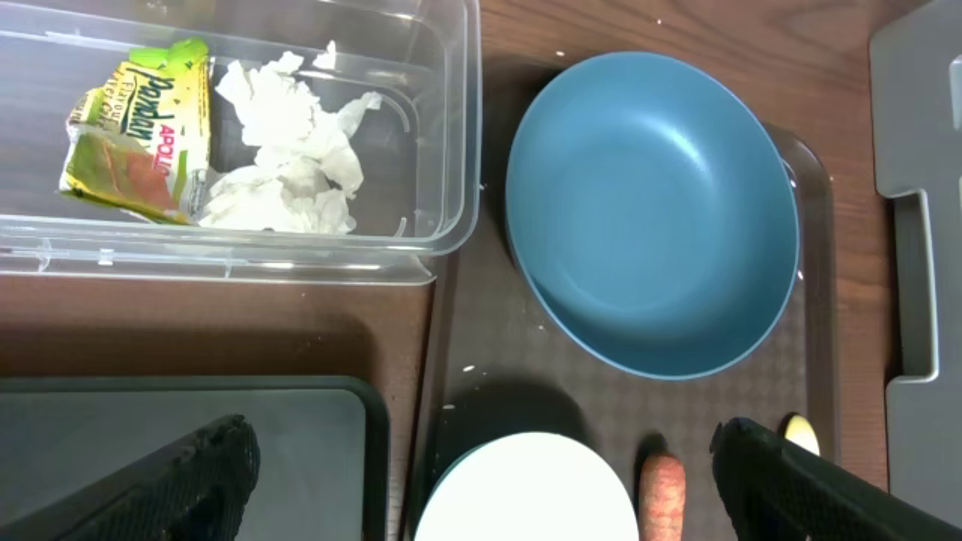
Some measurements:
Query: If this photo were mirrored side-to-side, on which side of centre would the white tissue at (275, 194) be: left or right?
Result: right
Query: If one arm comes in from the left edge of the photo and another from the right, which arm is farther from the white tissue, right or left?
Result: right
